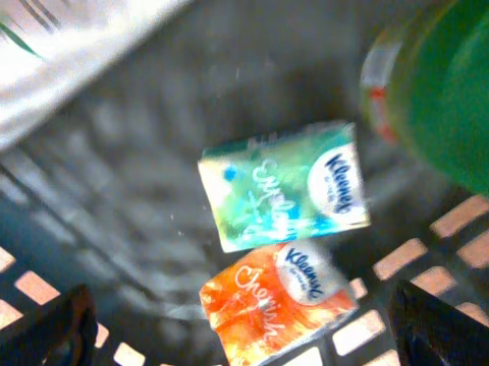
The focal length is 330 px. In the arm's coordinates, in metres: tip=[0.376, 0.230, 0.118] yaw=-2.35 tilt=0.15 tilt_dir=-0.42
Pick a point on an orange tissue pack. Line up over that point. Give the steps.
Orange tissue pack: pixel (273, 299)
Going straight down, the gripper lands at: (249, 209)
Gap right in the picture ≈ 0.013 m
Gap up in the picture ≈ -0.049 m
Picture right, in the arm's axes = (cos(yaw), sin(yaw)) = (cos(-2.35), sin(-2.35)) = (-0.703, -0.711)
Picture up, in the arm's axes = (-sin(yaw), cos(yaw)) = (0.711, -0.703)
Move = gap right * picture right + gap up * picture up = 0.013 * (-0.703, -0.711) + (-0.049) * (0.711, -0.703) = (-0.044, 0.025) m
Goal = tip + move = (0.376, 0.230) + (-0.044, 0.025) = (0.332, 0.255) m
Length of the move = sqrt((-0.044)^2 + 0.025^2) = 0.051 m
Already lined up (within 0.02 m)? 0.051 >= 0.02, so no
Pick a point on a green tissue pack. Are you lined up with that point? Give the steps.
Green tissue pack: pixel (285, 198)
Going straight down, the gripper lands at: (249, 209)
Gap right in the picture ≈ 0.017 m
Gap up in the picture ≈ 0.007 m
Picture right, in the arm's axes = (cos(yaw), sin(yaw)) = (cos(-2.35), sin(-2.35)) = (-0.703, -0.711)
Picture up, in the arm's axes = (-sin(yaw), cos(yaw)) = (0.711, -0.703)
Move = gap right * picture right + gap up * picture up = 0.017 * (-0.703, -0.711) + 0.007 * (0.711, -0.703) = (-0.007, -0.017) m
Goal = tip + move = (0.376, 0.230) + (-0.007, -0.017) = (0.369, 0.213) m
Length of the move = sqrt((-0.007)^2 + (-0.017)^2) = 0.018 m
Lined up (within 0.02 m)? 0.018 < 0.02, so yes
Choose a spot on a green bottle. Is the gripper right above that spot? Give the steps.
Green bottle: pixel (488, 92)
Going straight down, the gripper lands at: (249, 209)
Gap right in the picture ≈ 0.063 m
Gap up in the picture ≈ 0.059 m
Picture right, in the arm's axes = (cos(yaw), sin(yaw)) = (cos(-2.35), sin(-2.35)) = (-0.703, -0.711)
Picture up, in the arm's axes = (-sin(yaw), cos(yaw)) = (0.711, -0.703)
Move = gap right * picture right + gap up * picture up = 0.063 * (-0.703, -0.711) + 0.059 * (0.711, -0.703) = (-0.002, -0.086) m
Goal = tip + move = (0.376, 0.230) + (-0.002, -0.086) = (0.374, 0.144) m
Length of the move = sqrt((-0.002)^2 + (-0.086)^2) = 0.086 m
Lined up (within 0.02 m)? 0.086 >= 0.02, so no
